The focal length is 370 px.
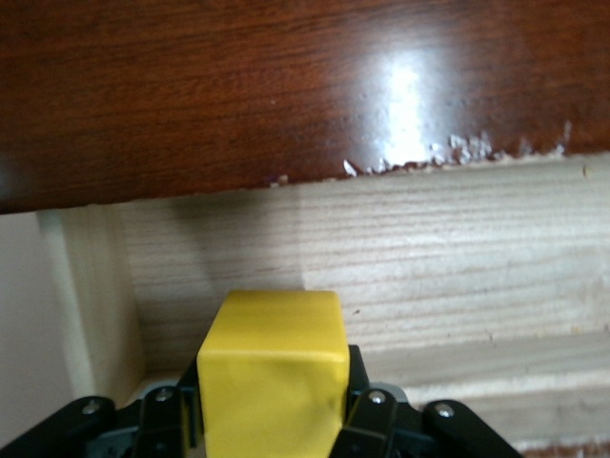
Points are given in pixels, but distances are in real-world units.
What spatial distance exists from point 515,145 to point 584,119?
0.02 metres

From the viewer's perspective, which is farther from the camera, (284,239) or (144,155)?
(284,239)

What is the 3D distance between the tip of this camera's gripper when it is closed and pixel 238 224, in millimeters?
80

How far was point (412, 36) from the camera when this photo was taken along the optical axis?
11.3cm

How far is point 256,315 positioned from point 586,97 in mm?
137

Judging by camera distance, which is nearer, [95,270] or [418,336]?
[95,270]

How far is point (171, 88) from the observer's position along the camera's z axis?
11.3 centimetres

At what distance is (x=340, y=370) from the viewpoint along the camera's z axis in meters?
0.12

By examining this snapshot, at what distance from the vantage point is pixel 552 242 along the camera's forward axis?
0.691 feet

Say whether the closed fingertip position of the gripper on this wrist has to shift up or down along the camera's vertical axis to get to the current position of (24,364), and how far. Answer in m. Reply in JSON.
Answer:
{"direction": "down", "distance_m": 0.020}

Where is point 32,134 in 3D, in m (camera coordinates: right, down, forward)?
(-0.086, -0.030, 0.115)

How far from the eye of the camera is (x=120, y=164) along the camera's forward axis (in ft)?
0.38

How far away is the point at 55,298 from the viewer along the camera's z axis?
0.16 metres

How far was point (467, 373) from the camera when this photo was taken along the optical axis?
0.631ft

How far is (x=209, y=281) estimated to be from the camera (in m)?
0.21

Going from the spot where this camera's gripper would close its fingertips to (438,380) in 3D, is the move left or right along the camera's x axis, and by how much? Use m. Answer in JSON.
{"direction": "right", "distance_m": 0.079}

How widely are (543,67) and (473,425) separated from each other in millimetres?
109

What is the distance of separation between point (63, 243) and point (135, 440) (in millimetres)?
100

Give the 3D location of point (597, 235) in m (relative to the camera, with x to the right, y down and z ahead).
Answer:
(0.167, 0.003, 0.211)

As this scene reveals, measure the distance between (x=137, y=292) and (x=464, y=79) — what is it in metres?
0.19

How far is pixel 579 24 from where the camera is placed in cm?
11.3

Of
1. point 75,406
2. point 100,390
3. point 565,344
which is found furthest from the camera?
point 565,344

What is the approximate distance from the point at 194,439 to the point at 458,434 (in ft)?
0.27

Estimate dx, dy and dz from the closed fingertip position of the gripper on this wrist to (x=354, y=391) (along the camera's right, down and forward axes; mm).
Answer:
(26, -7, -43)

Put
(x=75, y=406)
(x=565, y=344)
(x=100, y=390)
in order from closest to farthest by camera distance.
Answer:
1. (x=75, y=406)
2. (x=100, y=390)
3. (x=565, y=344)

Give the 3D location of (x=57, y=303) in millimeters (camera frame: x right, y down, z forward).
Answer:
(-108, 32, 157)

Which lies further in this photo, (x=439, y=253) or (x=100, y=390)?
(x=439, y=253)
